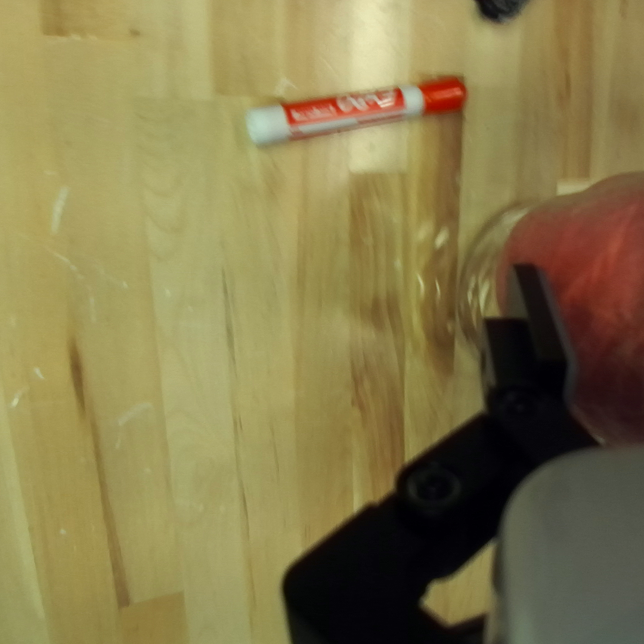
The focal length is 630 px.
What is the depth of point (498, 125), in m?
0.380
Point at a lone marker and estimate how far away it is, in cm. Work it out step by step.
Position in the image: (348, 110)
Endpoints: (247, 129), (466, 90)
Size in the image = sqrt((466 - 247)^2 + (129 - 90)^2) = 222 px
Actual size: about 12.0 cm
Depth = focal length * actual size / size in the image = 630 * 12.0 / 222 = 34.1 cm
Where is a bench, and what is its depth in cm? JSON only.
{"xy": [24, 299], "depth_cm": 29.9}
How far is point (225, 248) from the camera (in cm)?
33.2
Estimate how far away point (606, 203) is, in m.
0.163
